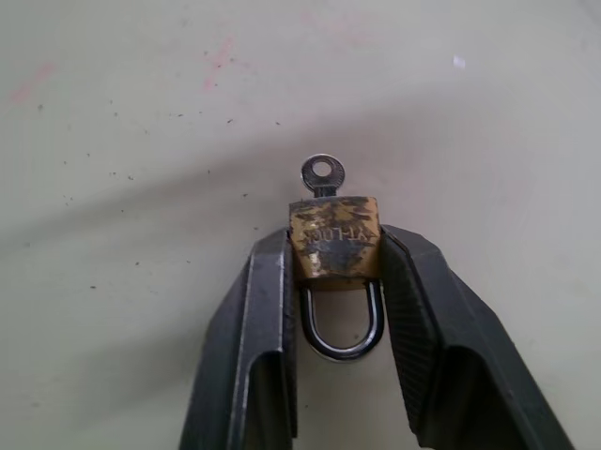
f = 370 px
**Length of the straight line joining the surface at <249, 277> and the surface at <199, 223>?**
Best guess: 4.4 cm.

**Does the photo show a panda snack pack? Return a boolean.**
False

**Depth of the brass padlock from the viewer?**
9.1 cm or so.

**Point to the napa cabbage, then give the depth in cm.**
This photo doesn't show any napa cabbage.

